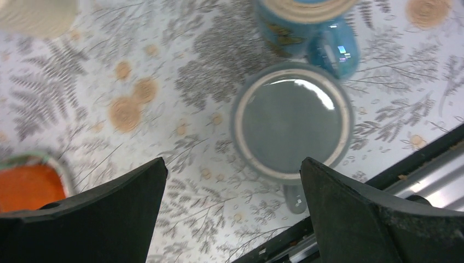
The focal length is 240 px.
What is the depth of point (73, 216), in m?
0.065
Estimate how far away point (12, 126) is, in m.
0.327
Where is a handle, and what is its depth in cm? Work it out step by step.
Position in the image: (334, 38)
Endpoints: (317, 35), (359, 58)
Span in the image = sqrt((359 - 317)**2 + (58 - 35)**2) = 48 px
Actual span ~ 3.6 cm
Distance from the camera = focal length * actual span / span in the image = 240 * 3.6 / 48 = 18.0 cm
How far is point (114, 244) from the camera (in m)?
0.087
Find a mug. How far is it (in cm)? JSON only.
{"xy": [305, 29], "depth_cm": 17.2}
